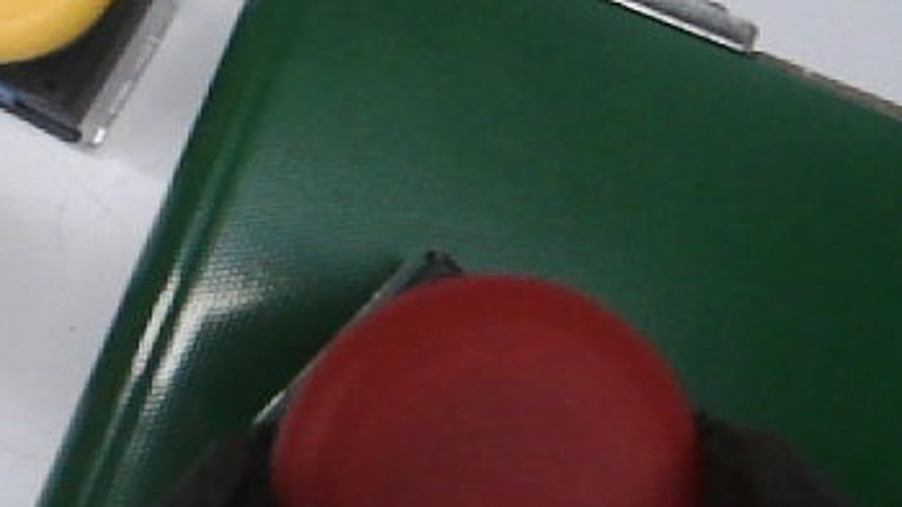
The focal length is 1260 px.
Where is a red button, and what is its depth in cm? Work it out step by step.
Position in the image: (485, 472)
Endpoints: (279, 500), (697, 500)
Apparent size = 697 - 279 = 418 px
Actual size ≈ 3.9 cm
Distance from the camera = focal length × actual size / apparent size = 1260 × 3.9 / 418 = 11.8 cm
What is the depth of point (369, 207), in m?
0.194
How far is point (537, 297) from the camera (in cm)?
12.3
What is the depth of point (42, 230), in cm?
25.4
